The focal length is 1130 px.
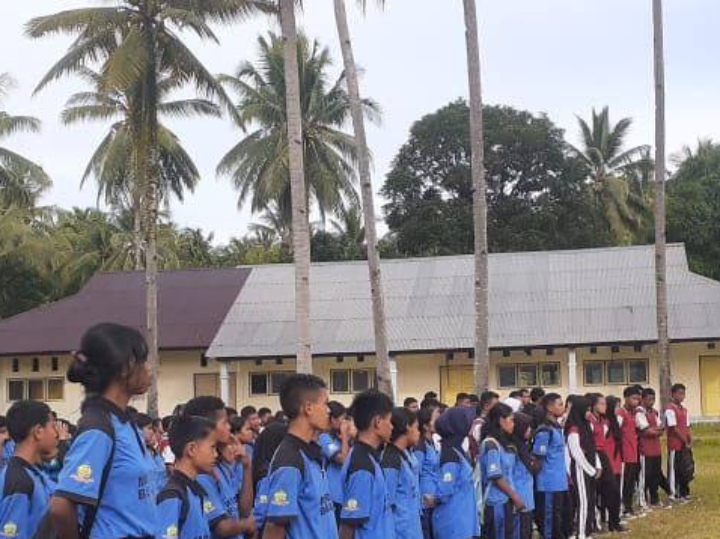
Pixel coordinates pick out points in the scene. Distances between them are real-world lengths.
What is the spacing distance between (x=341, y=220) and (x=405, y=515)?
129ft

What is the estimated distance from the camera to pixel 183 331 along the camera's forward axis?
1386 inches

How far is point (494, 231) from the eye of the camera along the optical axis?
1750 inches

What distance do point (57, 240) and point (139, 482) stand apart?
4520 centimetres

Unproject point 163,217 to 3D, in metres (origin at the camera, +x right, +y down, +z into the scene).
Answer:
(-8.14, -2.09, 48.17)

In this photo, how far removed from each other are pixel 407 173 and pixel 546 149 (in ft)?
18.2

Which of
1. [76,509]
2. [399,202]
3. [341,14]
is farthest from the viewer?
[399,202]

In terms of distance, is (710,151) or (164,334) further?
(710,151)

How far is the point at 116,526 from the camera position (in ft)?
13.1

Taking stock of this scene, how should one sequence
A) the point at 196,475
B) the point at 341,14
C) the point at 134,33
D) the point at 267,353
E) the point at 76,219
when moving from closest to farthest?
1. the point at 196,475
2. the point at 341,14
3. the point at 134,33
4. the point at 267,353
5. the point at 76,219

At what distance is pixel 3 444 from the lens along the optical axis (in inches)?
341

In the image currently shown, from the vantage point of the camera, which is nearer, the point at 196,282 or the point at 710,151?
the point at 196,282

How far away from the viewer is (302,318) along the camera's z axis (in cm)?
1991

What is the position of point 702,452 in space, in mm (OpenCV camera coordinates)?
(7286, 3871, 23324)

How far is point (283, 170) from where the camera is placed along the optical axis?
36170 mm

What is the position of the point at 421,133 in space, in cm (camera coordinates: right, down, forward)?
(244, -531, 4517)

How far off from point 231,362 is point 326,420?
95.2 feet

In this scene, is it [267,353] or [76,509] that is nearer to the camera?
[76,509]

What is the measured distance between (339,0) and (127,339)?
18.5m

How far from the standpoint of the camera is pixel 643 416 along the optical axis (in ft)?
47.3

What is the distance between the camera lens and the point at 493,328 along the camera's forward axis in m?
32.8

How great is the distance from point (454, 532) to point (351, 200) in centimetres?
3209

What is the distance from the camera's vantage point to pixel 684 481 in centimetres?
1578
